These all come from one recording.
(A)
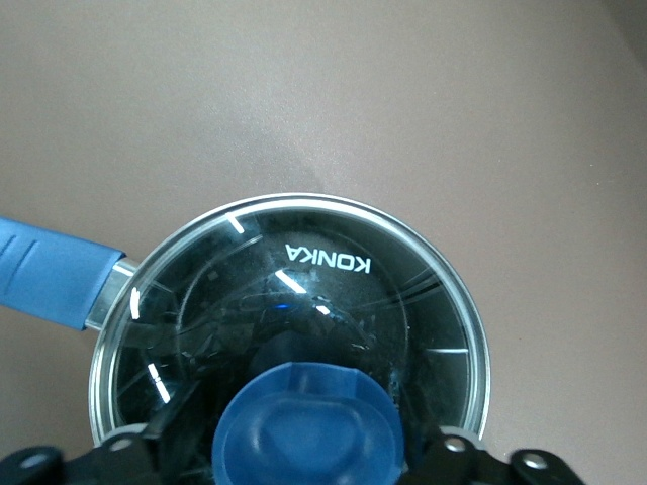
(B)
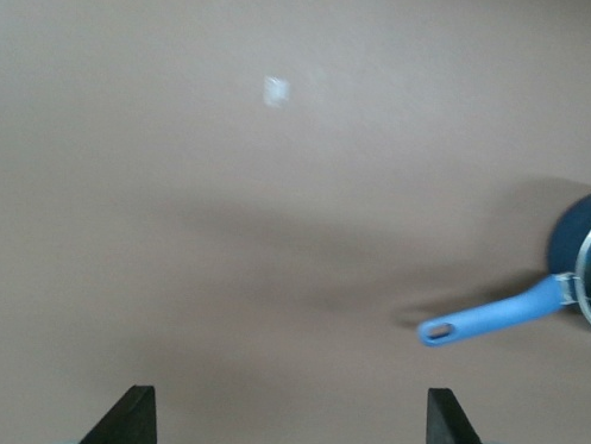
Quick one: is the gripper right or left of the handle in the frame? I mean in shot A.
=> right
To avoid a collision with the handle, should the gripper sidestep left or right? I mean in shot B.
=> left
